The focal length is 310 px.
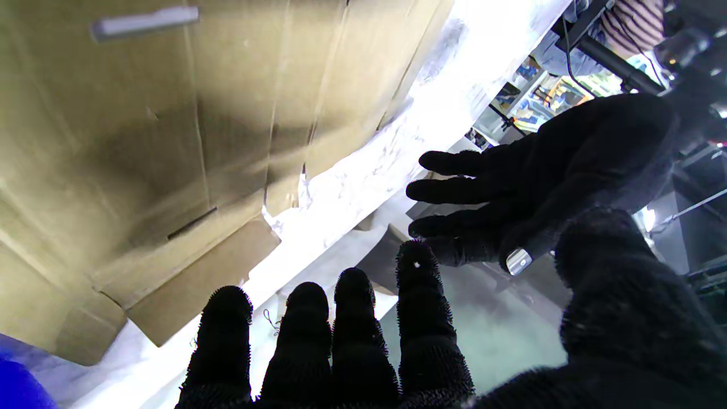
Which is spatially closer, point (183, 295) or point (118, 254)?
point (118, 254)

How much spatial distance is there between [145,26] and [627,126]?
231 mm

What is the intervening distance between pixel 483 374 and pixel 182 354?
0.73m

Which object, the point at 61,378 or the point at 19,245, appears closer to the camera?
the point at 19,245

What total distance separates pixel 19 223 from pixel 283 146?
11.7 centimetres

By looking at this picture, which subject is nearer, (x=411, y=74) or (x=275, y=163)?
(x=275, y=163)

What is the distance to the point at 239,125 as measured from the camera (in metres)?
0.14

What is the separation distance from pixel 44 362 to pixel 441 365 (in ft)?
0.66

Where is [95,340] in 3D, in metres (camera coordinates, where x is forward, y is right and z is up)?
(0.179, -0.153, -0.078)

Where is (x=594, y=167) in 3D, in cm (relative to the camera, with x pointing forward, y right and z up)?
(17.7, 13.6, 2.3)

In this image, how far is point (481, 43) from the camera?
1.155 ft

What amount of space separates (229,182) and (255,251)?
0.06 m

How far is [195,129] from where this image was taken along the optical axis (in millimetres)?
125

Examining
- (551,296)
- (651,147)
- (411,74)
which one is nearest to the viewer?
(651,147)

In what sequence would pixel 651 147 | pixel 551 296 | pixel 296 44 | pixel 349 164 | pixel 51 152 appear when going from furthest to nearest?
pixel 551 296 > pixel 349 164 > pixel 651 147 > pixel 296 44 > pixel 51 152

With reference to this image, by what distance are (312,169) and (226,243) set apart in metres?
0.08

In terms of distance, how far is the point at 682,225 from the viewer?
10.999 ft

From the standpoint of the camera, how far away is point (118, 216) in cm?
12.6

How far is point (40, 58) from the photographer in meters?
0.07

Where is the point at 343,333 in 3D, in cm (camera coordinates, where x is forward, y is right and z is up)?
(11.6, -0.5, -4.7)

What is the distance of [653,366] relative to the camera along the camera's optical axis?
48mm

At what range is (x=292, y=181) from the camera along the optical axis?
231 mm

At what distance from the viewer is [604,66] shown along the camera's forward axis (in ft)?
2.22
